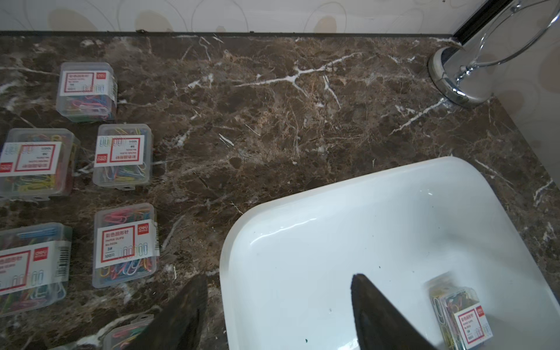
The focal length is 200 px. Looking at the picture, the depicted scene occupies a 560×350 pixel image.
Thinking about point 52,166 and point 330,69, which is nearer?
point 52,166

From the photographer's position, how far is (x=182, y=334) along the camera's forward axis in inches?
2.88

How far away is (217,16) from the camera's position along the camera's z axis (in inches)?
13.84

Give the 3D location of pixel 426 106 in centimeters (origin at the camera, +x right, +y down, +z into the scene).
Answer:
(30.1, -12.9, 39.6)

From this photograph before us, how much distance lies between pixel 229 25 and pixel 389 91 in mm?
330

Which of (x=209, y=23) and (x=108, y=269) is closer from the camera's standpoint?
(x=108, y=269)

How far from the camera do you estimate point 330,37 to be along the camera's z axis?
1.325 ft

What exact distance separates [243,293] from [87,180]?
0.716 ft

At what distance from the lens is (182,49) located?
0.32 m

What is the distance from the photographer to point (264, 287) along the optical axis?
0.23 m

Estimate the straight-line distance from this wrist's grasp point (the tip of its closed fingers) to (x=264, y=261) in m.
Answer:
0.15

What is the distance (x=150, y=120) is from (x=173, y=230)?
144 mm

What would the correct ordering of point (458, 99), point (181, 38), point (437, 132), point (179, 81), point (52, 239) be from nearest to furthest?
point (52, 239) < point (179, 81) < point (181, 38) < point (437, 132) < point (458, 99)

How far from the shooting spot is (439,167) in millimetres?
262

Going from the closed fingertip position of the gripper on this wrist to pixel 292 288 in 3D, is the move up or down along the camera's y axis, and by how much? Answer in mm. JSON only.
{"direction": "down", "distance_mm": 75}

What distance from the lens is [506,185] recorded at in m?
0.37

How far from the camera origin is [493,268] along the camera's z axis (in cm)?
26.1

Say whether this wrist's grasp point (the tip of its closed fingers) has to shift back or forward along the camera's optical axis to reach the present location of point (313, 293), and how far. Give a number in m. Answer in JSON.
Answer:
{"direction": "forward", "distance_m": 0.139}

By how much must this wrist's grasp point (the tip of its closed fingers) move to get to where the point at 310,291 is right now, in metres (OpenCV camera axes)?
(0.039, 0.080, 0.139)

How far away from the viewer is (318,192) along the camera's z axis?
0.669 ft

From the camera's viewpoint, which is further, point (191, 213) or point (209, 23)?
point (209, 23)

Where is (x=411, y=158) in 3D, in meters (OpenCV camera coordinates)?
(0.233, -0.025, 0.342)

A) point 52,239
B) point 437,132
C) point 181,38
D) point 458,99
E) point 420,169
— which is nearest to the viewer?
point 52,239

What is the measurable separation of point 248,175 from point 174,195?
9.4cm

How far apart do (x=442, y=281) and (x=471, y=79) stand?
0.41 m

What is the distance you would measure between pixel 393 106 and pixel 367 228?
23.7 centimetres

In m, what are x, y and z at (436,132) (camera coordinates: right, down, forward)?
(0.306, -0.075, 0.377)
